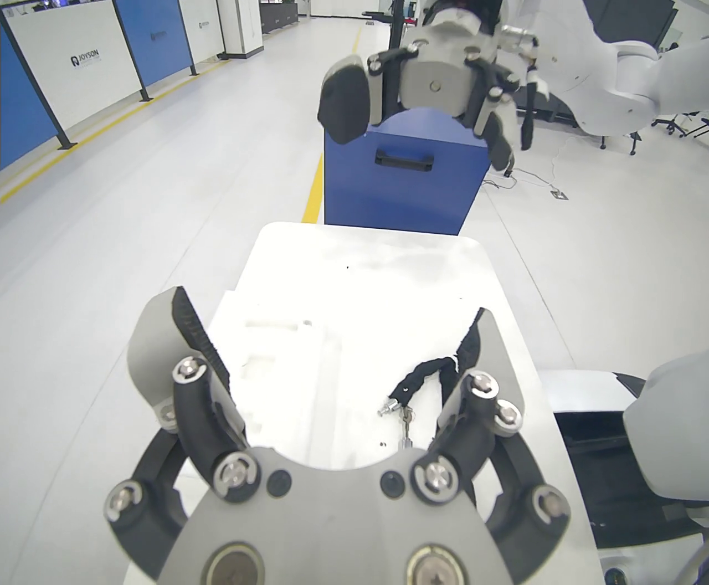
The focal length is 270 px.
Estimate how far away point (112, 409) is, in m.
0.984
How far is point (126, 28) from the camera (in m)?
2.780
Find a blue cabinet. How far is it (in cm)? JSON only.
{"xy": [399, 183], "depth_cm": 69.1}
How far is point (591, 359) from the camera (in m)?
1.214
